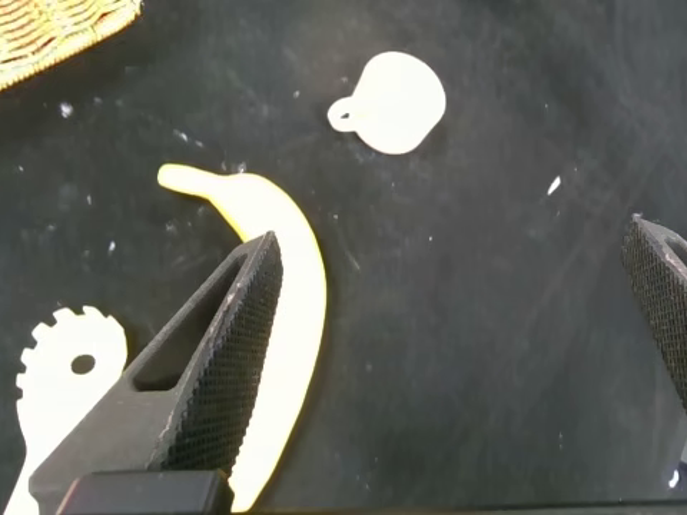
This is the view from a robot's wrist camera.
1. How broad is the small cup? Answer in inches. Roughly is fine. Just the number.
2
